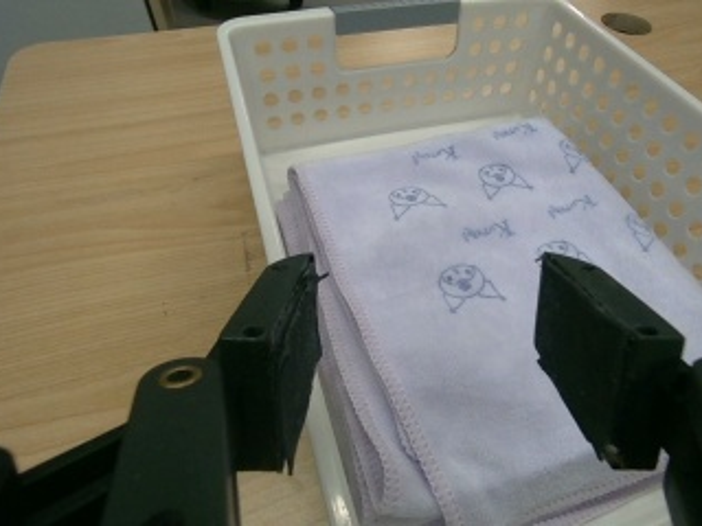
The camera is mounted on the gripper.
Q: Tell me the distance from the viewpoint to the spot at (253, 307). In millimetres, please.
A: Depth: 82 mm.
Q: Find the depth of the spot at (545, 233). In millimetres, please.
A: The spot at (545, 233) sits about 235 mm away.
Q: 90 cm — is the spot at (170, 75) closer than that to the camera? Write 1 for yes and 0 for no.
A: 1
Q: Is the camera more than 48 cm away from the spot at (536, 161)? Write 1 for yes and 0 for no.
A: 0
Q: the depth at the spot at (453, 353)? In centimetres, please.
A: I'd estimate 19.0 cm.
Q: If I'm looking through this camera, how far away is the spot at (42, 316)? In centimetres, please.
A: 24.1 cm.
